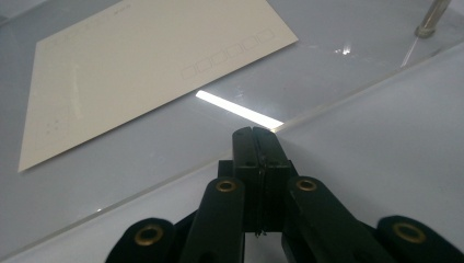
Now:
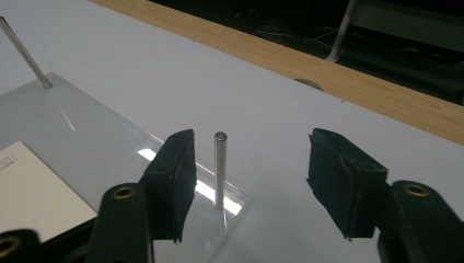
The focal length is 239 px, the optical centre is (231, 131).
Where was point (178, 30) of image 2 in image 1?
out of view
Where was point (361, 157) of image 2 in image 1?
on the gripper
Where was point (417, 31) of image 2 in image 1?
out of view
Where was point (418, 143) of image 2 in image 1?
out of view
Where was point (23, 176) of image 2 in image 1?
out of view
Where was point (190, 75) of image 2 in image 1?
out of view
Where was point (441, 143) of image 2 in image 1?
out of view
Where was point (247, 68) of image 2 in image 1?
out of view
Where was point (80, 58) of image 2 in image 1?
out of view
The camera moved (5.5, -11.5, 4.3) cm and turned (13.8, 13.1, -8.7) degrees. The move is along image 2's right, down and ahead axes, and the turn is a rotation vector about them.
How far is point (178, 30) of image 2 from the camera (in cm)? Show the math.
Match in image 1: out of view, so can't triangulate
Depth ≈ 37.8 cm
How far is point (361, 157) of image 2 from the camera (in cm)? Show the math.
Match in image 1: it moves with the camera, so can't triangulate
Depth ≈ 7.4 cm
